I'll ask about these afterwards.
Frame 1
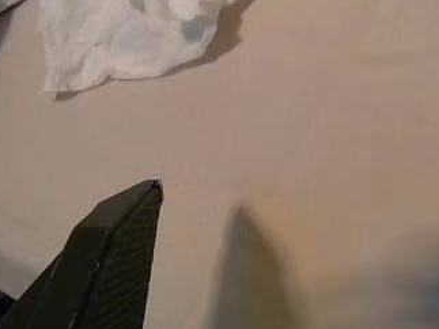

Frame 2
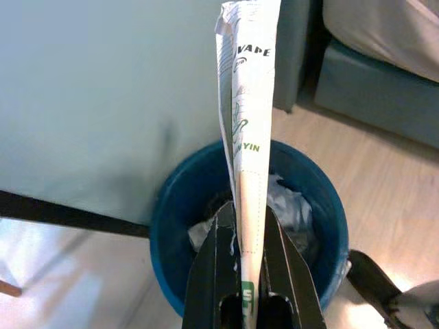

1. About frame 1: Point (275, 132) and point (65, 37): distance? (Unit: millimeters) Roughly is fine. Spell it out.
Eighty-four millimetres.
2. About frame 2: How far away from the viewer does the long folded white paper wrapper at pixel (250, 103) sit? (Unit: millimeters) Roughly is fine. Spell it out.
Eighty millimetres.
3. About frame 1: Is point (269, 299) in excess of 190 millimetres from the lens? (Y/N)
N.
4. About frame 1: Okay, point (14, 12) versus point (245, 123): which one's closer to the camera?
Point (245, 123).
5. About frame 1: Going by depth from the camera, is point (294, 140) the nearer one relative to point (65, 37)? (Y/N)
Y.
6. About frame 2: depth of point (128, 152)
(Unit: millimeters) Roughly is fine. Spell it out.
Three hundred sixty-three millimetres.
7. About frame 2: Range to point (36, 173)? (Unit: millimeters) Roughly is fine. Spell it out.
Two hundred sixty millimetres.
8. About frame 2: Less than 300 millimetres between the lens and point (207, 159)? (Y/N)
N.
